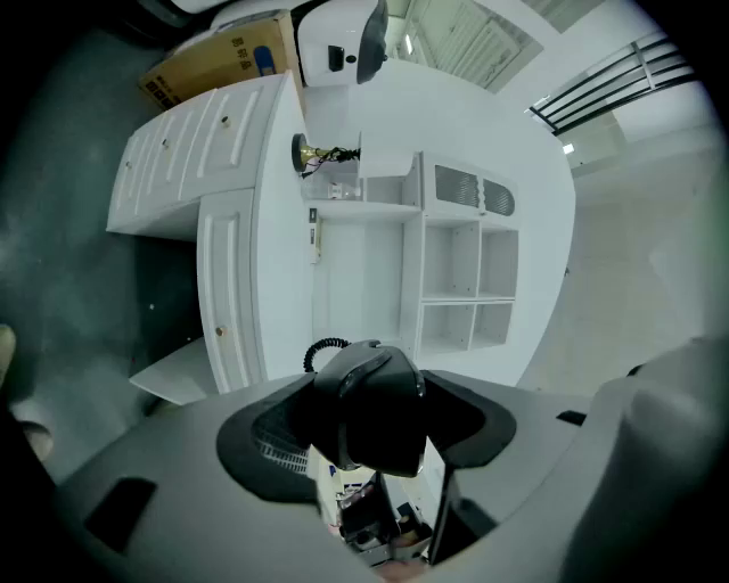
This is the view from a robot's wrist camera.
Question: Tell me the distance between the surface at x=207, y=269 and the surface at x=437, y=257. Answer in cm.
Answer: Roughly 96.2 centimetres.

Question: What's the 3D distance the surface at x=383, y=256 to the surface at x=304, y=274 in cm?
Answer: My estimate is 41.4 centimetres.

Question: farther from camera: the surface at x=371, y=162 than the surface at x=498, y=363? Answer yes or no.
Answer: no

